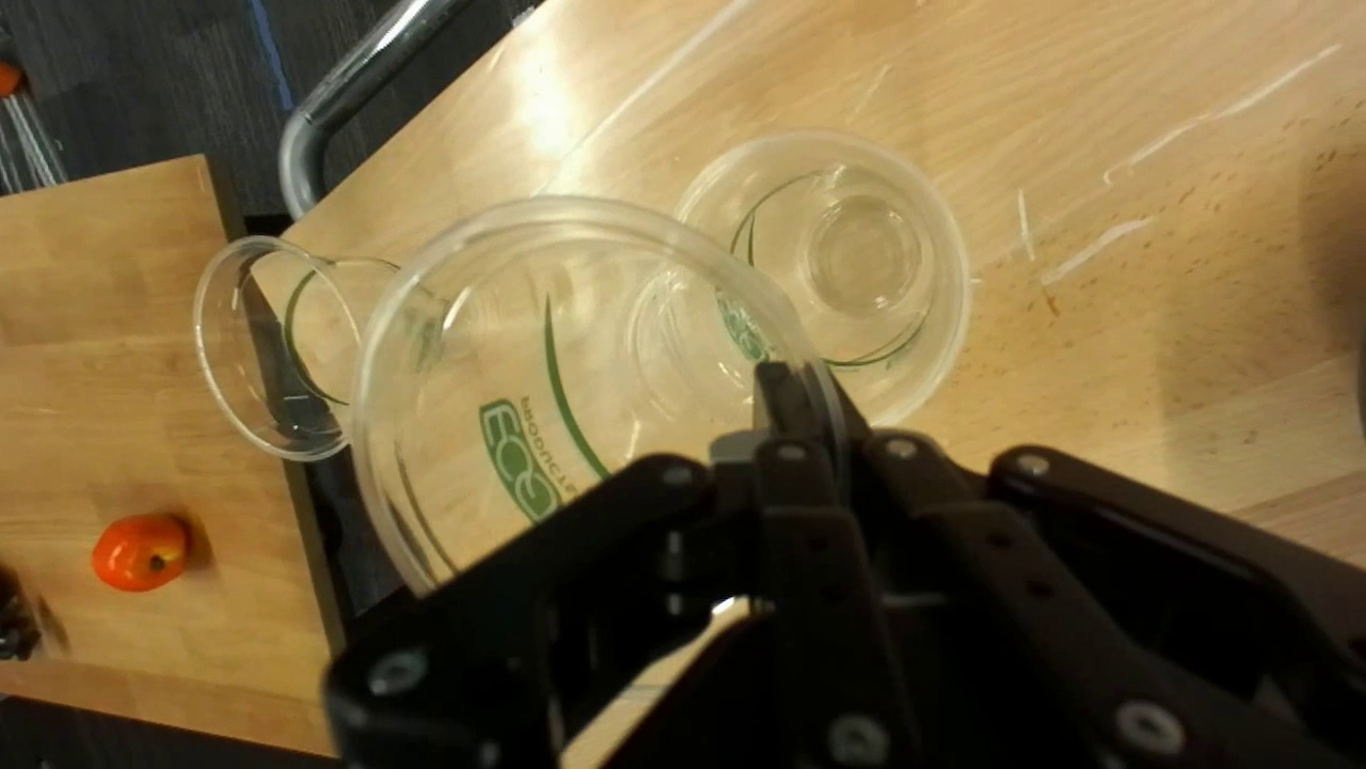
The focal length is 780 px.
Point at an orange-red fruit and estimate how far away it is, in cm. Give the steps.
Position in the image: (141, 552)
Opposite edges: (139, 515), (146, 591)
Size in pixels = sqrt((146 - 139)^2 + (591 - 515)^2) = 76 px
True size ≈ 7.3 cm
Distance from the camera = focal length * true size / size in pixels = 780 * 7.3 / 76 = 74.9 cm
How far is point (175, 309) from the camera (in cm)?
72.7
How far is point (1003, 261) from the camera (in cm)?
31.5
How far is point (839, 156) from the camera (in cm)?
32.0
